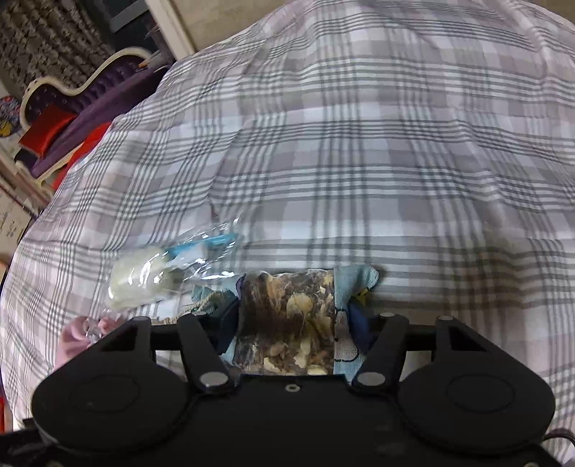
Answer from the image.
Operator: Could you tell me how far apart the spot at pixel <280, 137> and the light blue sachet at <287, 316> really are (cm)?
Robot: Estimated: 23.7 centimeters.
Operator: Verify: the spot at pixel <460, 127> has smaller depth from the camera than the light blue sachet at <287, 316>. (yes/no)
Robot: no
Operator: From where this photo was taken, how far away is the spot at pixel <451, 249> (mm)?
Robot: That's 171 millimeters.
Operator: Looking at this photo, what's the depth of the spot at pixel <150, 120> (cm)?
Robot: The depth is 38.4 centimeters.
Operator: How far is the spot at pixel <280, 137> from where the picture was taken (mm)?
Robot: The camera is 304 millimeters from the spot at pixel <280, 137>.
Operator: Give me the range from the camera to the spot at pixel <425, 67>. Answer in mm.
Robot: Its depth is about 261 millimeters.
